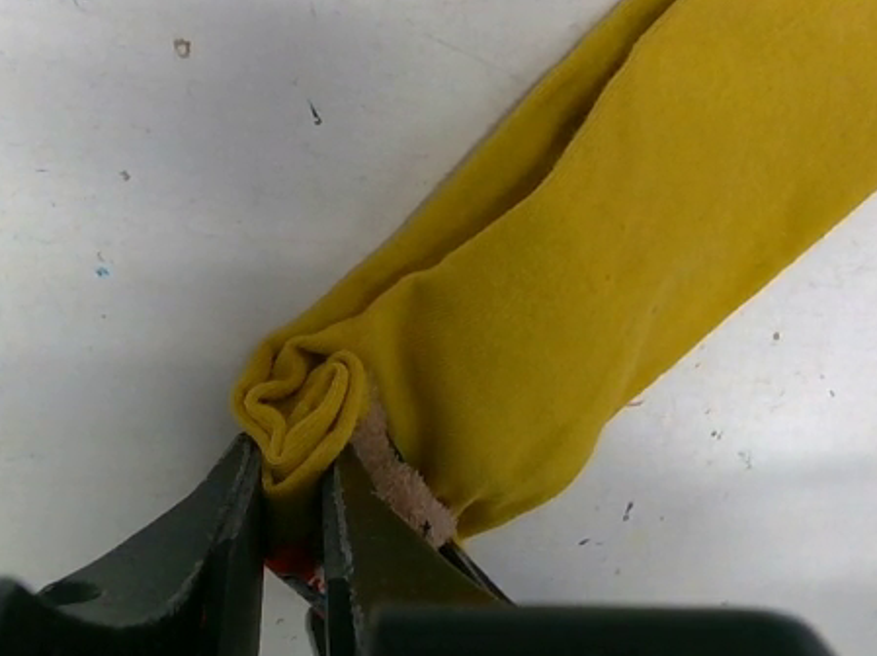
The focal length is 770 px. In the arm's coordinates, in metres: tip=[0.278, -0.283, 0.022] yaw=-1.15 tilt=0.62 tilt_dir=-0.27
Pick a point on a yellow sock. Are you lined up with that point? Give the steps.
Yellow sock: pixel (772, 75)
Where the gripper would land, going straight down: (298, 453)
Offset right in the picture ≈ 0.112 m
Offset up in the picture ≈ 0.068 m
Picture right, in the arm's axes = (cos(yaw), sin(yaw)) = (cos(-1.15), sin(-1.15)) = (0.408, -0.913)
Picture up, in the arm's axes = (-sin(yaw), cos(yaw)) = (0.913, 0.408)
Move = offset right × picture right + offset up × picture up = 0.112 × (0.408, -0.913) + 0.068 × (0.913, 0.408) = (0.108, -0.075) m
Target = tip + move = (0.278, -0.283) + (0.108, -0.075) = (0.386, -0.358) m
Length of the move = √(0.108² + (-0.075)²) = 0.131 m
Lined up (within 0.02 m)? 0.131 ≥ 0.02, so no
